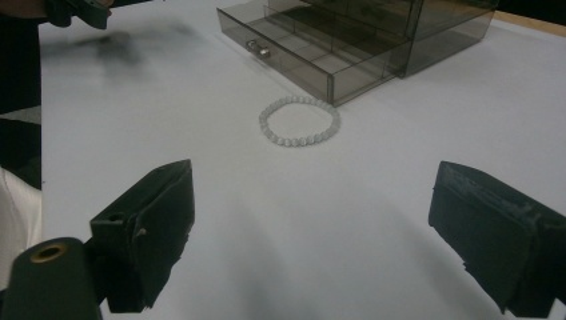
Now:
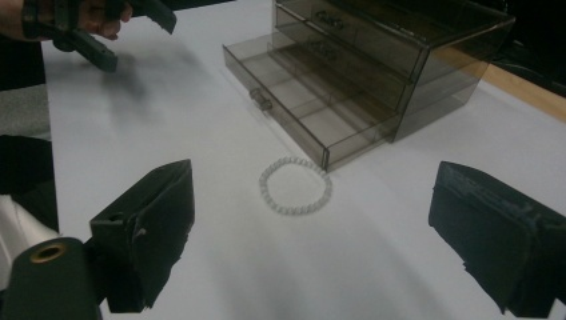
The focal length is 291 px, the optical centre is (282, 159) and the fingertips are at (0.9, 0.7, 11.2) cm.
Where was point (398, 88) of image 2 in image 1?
[403, 9]
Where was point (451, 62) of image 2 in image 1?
out of view
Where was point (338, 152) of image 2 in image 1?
[344, 88]
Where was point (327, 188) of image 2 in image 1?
[335, 119]
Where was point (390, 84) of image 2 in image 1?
[395, 7]
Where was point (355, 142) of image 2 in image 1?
[363, 77]
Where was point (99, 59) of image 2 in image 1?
[88, 11]
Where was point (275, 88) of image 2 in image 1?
[272, 37]
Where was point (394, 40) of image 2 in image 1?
out of view
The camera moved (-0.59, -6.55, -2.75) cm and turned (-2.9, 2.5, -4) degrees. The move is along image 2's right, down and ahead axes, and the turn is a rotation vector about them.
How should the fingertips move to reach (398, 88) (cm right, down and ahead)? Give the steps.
Match in image 1: (403, 9)
Lens distortion: small
Without the rotation = (403, 9) rotated by (2.9, -2.5, 4) degrees = (402, 1)
Shift in y = 1 - 88 = -87 px
Pixels from centre = 1 - 159 = -158 px
Depth = (focal length * move down - pixels from centre * move ahead) / shift = (291 * (-6.55) - (-158) * (-2.75)) / (-87) = (-1906.05 - 434.5) / (-87) = -2340.55 / (-87) = 26.9 cm
Right of the camera = (x - centre x) * depth / focal length = (398 - 282) * 26.9 / 291 = 10.7 cm
Down from the camera = (y - centre y) * depth / focal length = (88 - 159) * 26.9 / 291 = -6.6 cm
From the fingertips = (right, down, depth) - fingertips = (10.7, -6.6, 26.9) - (0.9, 0.7, 11.2) = (9.8, -7.3, 15.7) cm
Would the fingertips close on that exact spot? no
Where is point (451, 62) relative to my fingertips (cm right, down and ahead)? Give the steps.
Match in image 1: out of view, so can't triangulate
Estimated depth: about 25.9 cm
Right of the camera: about 15.2 cm
Down from the camera: about -8.8 cm
From the fingertips = (right, down, depth) - fingertips = (15.2, -8.8, 25.9) - (0.9, 0.7, 11.2) = (14.3, -9.5, 14.7) cm
Would the fingertips close on that exact spot? no
